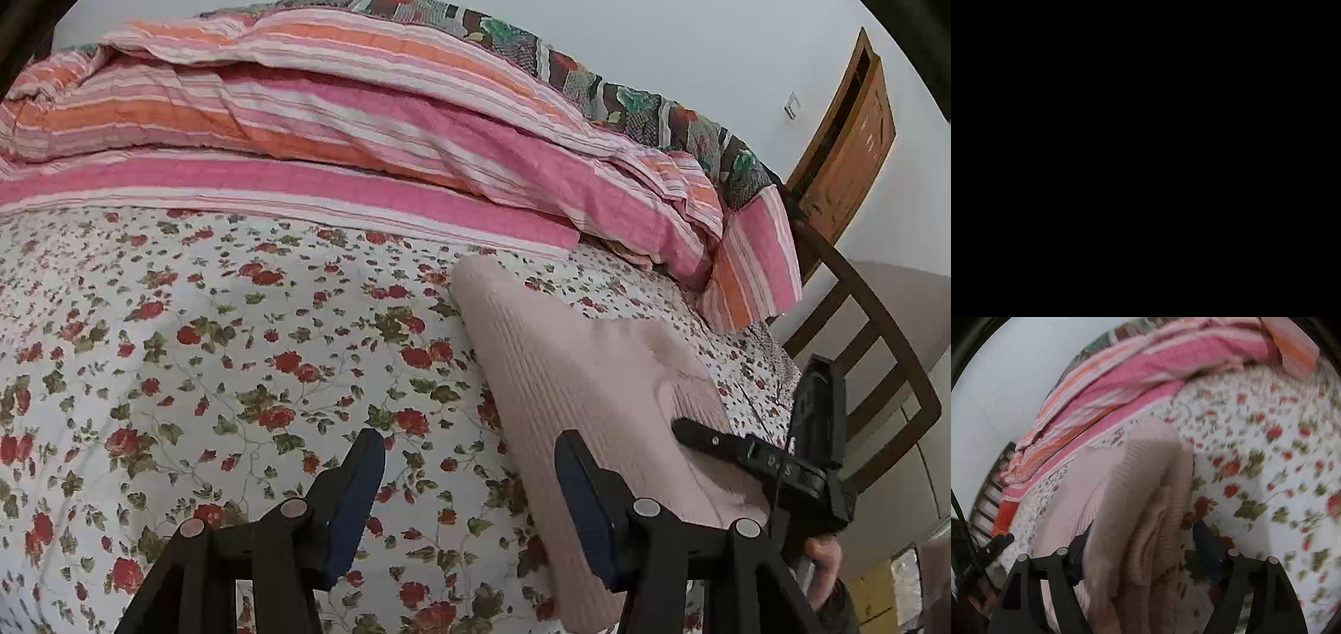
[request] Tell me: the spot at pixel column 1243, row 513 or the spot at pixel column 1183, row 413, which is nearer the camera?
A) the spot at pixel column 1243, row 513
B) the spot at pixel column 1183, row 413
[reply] A
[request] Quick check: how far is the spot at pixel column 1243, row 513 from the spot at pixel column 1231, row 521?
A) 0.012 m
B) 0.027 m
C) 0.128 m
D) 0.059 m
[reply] A
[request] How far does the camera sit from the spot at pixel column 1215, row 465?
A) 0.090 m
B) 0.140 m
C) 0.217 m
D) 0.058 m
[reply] B
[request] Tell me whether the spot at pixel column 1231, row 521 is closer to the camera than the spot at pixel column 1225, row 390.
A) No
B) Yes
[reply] B
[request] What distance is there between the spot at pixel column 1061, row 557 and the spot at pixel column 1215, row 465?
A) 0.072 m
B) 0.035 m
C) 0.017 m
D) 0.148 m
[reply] D
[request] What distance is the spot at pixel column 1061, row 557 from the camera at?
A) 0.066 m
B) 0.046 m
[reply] A
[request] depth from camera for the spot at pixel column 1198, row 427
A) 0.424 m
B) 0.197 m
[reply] B
